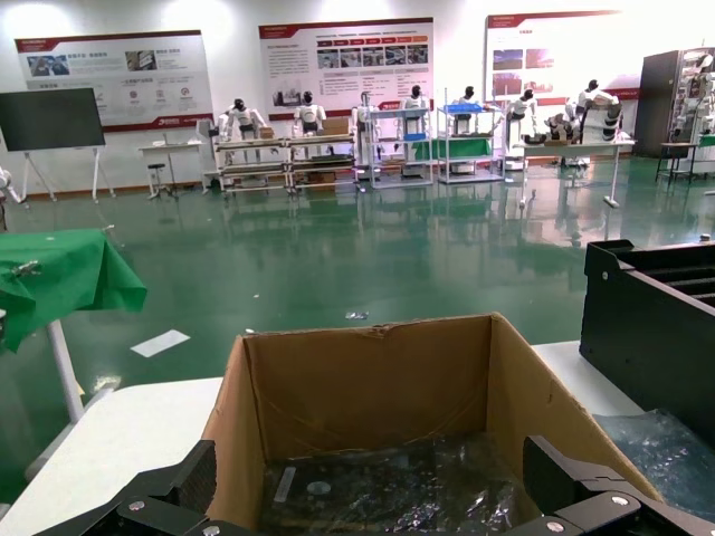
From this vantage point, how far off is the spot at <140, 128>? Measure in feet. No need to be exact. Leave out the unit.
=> 21
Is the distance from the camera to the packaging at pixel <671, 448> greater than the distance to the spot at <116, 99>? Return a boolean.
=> false
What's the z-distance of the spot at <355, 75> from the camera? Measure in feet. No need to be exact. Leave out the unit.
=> 21
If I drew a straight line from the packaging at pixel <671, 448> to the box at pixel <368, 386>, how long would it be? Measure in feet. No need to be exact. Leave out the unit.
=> 1
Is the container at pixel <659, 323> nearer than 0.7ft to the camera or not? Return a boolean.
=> false
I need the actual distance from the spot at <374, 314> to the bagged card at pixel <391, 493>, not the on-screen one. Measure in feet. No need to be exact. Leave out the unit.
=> 7
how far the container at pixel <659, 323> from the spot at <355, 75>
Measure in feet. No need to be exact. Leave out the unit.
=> 21
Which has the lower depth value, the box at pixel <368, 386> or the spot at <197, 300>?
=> box at pixel <368, 386>
